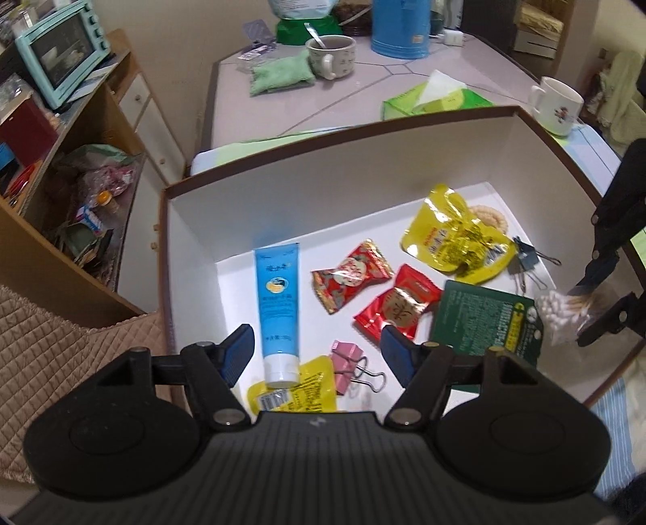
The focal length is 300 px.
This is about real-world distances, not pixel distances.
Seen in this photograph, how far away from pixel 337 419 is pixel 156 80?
139.6 cm

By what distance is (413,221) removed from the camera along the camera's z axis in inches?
11.58

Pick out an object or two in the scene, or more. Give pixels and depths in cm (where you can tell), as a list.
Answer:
- blue kettle (400, 26): 46.1 cm
- tissue pack (438, 99): 30.5 cm
- spoon (314, 35): 46.2 cm
- quilted cushion (61, 356)
- mint toaster oven (65, 49)

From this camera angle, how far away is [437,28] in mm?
549

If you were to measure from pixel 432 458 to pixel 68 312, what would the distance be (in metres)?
0.876

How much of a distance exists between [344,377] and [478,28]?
3.820 ft

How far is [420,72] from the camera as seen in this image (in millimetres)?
490

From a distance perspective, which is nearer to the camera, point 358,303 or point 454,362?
point 454,362

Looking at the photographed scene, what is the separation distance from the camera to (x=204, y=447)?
0.051m

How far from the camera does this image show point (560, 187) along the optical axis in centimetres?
21.2

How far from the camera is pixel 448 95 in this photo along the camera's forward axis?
317 millimetres

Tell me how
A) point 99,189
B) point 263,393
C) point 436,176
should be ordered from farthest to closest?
point 99,189, point 436,176, point 263,393

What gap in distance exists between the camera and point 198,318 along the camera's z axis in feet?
0.691

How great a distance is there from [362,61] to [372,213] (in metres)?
0.412

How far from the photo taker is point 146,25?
29.66 inches

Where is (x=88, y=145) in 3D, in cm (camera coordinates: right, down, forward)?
(-73.0, -35.9, 70.3)

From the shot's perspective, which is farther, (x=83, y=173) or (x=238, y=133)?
(x=83, y=173)

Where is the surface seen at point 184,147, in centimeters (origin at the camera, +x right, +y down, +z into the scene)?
(-64.7, -53.9, 129.3)
